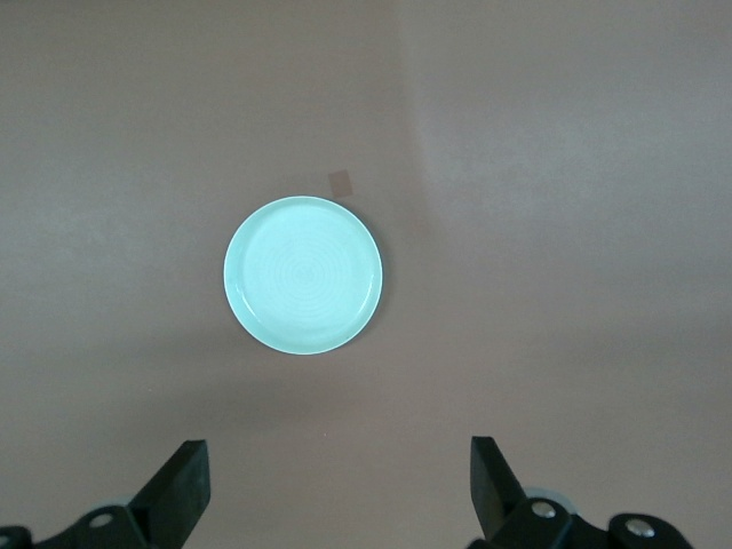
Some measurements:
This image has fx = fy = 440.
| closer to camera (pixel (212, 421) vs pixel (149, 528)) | pixel (149, 528) |
